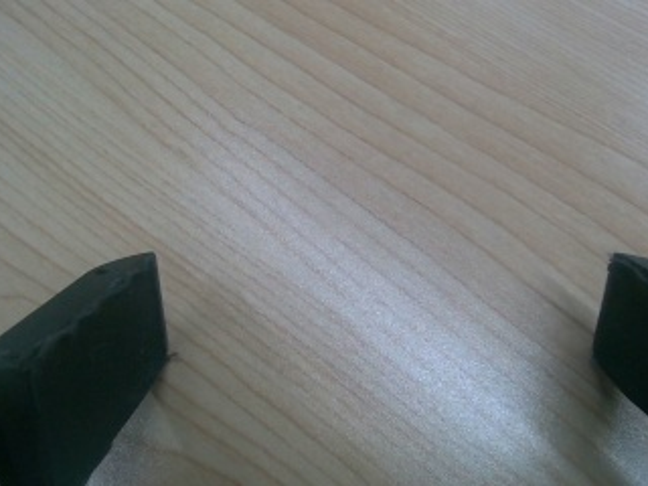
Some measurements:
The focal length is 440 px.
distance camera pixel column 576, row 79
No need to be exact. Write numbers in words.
thirteen centimetres
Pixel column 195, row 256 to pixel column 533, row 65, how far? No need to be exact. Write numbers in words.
eleven centimetres
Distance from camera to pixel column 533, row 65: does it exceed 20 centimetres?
no
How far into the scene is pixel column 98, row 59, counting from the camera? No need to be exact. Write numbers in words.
fourteen centimetres
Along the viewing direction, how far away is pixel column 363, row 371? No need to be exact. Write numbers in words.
nine centimetres
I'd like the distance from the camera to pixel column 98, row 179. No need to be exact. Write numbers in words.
twelve centimetres
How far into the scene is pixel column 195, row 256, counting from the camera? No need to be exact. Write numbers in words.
eleven centimetres
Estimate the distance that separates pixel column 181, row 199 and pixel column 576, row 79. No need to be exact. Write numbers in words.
twelve centimetres
